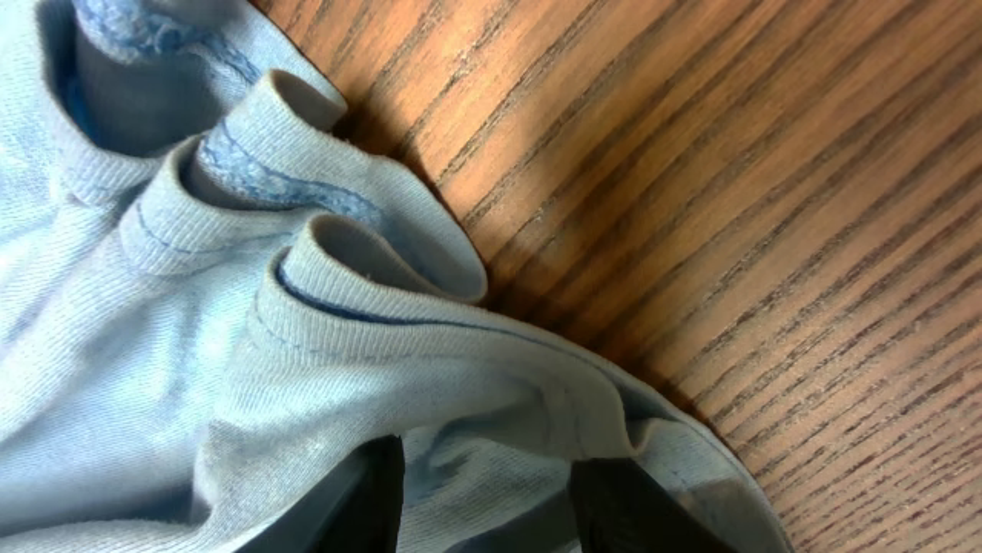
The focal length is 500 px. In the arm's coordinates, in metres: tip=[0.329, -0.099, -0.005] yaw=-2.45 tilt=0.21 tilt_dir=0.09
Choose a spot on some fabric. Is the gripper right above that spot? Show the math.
Fabric: at (247, 329)
Where the gripper would land: (485, 457)
Offset right in the picture ≈ -0.042 m
Offset up in the picture ≈ 0.026 m
Picture right, in the arm's axes = (cos(yaw), sin(yaw)) = (cos(-2.45), sin(-2.45)) = (-0.770, -0.638)
Picture up, in the arm's axes = (-sin(yaw), cos(yaw)) = (0.638, -0.770)
Move = offset right × picture right + offset up × picture up = -0.042 × (-0.770, -0.638) + 0.026 × (0.638, -0.770) = (0.049, 0.007) m
Target = tip + move = (0.329, -0.099) + (0.049, 0.007) = (0.378, -0.092) m
Distance to move = √(0.049² + 0.007²) = 0.049 m
Lined up (within 0.02 m)? 0.049 ≥ 0.02, so no
